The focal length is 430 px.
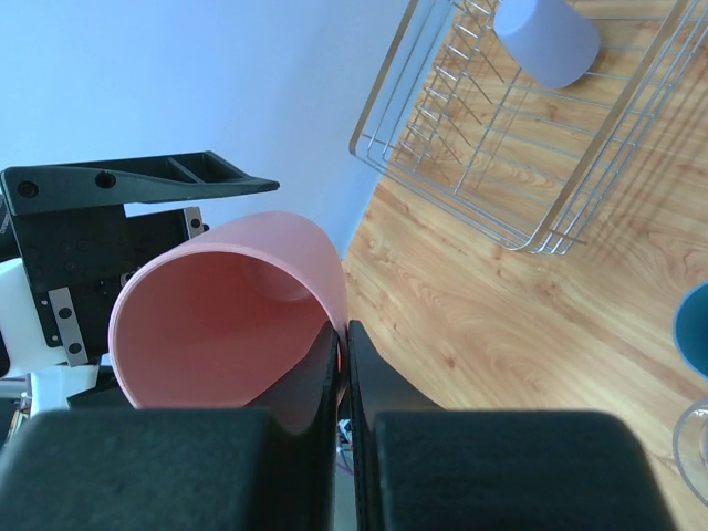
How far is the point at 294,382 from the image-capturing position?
86mm

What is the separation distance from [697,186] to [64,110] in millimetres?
780

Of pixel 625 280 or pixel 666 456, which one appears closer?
pixel 666 456

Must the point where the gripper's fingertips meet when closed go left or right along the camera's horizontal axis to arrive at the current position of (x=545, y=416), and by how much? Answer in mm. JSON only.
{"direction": "right", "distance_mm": 16}

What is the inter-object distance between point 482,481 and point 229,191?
193mm

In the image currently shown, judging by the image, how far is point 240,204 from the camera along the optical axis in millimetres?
788

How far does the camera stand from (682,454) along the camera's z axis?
36.7cm

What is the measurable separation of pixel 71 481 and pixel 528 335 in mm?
533

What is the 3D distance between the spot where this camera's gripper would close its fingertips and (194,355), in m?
0.06

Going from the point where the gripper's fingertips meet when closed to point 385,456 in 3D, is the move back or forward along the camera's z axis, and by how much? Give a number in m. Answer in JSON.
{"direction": "back", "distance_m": 0.115}

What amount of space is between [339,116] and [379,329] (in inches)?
15.49

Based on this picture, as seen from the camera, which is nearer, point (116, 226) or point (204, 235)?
point (204, 235)

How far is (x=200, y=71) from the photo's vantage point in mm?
661

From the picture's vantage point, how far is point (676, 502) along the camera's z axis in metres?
0.36

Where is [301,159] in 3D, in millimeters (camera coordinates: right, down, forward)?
(-89, -193, 799)

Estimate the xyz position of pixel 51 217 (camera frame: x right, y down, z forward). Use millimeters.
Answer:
(-148, -23, 210)

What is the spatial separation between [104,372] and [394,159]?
63.0 cm

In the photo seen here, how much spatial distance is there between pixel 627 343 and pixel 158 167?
1.443ft

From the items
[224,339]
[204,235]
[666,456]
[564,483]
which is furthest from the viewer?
[666,456]

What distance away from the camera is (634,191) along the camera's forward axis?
0.44 metres

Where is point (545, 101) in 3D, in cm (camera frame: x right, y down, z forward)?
(25.2, -20.8, 54.4)

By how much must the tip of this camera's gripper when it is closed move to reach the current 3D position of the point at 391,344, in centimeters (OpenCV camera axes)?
(6.9, 11.2, 55.0)

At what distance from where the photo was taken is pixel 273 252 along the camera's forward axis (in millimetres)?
126

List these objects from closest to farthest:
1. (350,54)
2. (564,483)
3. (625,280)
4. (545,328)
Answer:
(564,483) → (625,280) → (545,328) → (350,54)

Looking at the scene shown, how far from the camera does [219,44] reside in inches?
25.77

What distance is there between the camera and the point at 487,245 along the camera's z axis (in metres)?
0.58

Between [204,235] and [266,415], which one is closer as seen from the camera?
[266,415]
